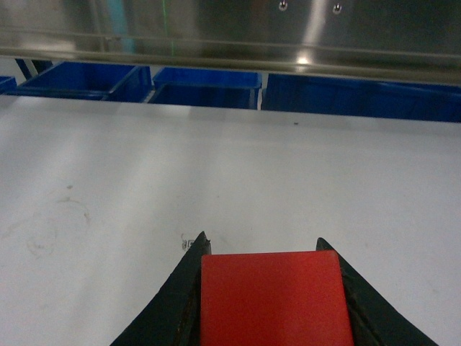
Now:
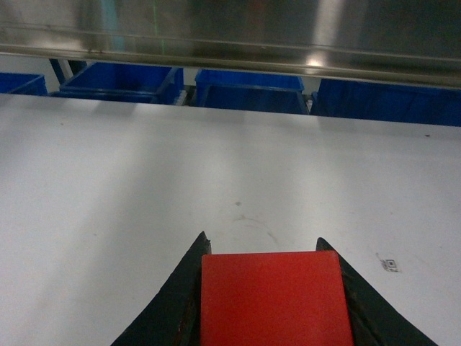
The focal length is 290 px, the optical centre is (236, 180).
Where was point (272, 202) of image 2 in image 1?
[104, 186]
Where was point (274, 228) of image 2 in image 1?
[93, 210]
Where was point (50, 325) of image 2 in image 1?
out of view
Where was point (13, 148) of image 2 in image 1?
out of view
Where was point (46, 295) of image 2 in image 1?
out of view
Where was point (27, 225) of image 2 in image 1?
out of view
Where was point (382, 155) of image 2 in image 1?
[241, 142]
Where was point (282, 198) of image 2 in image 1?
[116, 182]
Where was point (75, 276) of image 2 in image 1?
out of view
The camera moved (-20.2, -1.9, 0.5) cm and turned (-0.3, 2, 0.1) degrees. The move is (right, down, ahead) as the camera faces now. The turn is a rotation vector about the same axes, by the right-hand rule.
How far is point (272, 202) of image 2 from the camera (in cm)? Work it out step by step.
In image 1: (104, 186)
Lens distortion: small
Corrected for the turn = (104, 186) rotated by (0.3, -2, -0.1) degrees = (92, 185)
Parallax in x = 92 - 272 = -180 px
Pixels from centre = 92 - 236 = -144 px
Depth = (focal length * move right - pixels from centre * move ahead) / parallax = (290 * (-20.2) - (-144) * 0.5) / (-180) = (-5858 - (-72)) / (-180) = -5786 / (-180) = 32.1 cm
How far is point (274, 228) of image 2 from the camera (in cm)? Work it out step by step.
In image 1: (93, 210)
Lens distortion: small
Corrected for the turn = (93, 210) rotated by (0.3, -2, -0.1) degrees = (80, 209)
Parallax in x = 80 - 274 = -194 px
Pixels from centre = 80 - 236 = -156 px
Depth = (focal length * move right - pixels from centre * move ahead) / parallax = (290 * (-20.2) - (-156) * 0.5) / (-194) = (-5858 - (-78)) / (-194) = -5780 / (-194) = 29.8 cm
